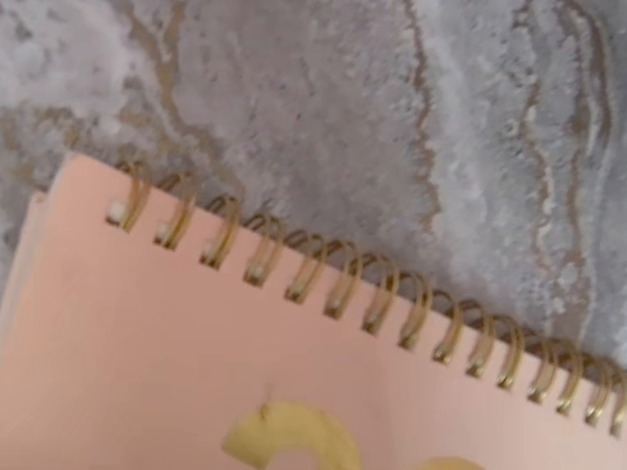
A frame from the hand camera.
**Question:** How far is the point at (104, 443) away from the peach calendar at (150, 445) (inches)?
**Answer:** 0.3 inches.

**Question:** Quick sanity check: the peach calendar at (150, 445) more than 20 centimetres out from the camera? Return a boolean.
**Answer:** False

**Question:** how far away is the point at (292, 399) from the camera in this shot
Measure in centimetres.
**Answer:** 10.1 centimetres.

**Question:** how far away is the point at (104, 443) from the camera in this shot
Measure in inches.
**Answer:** 3.3 inches.

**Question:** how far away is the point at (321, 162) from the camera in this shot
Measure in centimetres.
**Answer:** 12.0 centimetres.

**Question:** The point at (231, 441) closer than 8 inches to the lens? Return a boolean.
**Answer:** True

